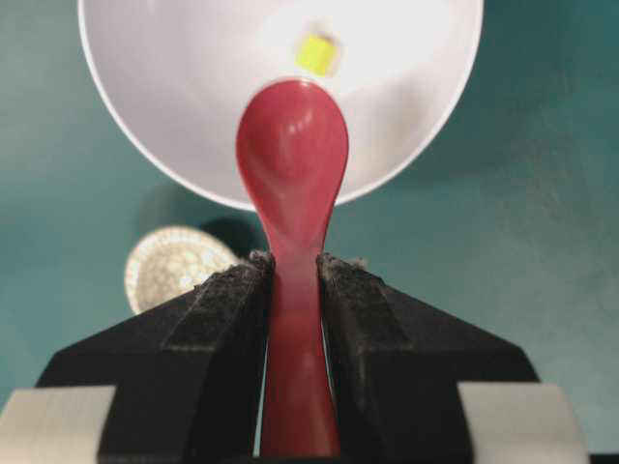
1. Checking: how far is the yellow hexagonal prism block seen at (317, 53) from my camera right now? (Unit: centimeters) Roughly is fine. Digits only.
28
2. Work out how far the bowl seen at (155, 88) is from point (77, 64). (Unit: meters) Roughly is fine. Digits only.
0.07
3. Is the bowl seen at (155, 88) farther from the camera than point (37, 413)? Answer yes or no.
yes
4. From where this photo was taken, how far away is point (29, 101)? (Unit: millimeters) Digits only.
326
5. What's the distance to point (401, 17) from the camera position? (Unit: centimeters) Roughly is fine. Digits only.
27
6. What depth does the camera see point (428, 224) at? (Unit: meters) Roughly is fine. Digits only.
0.33
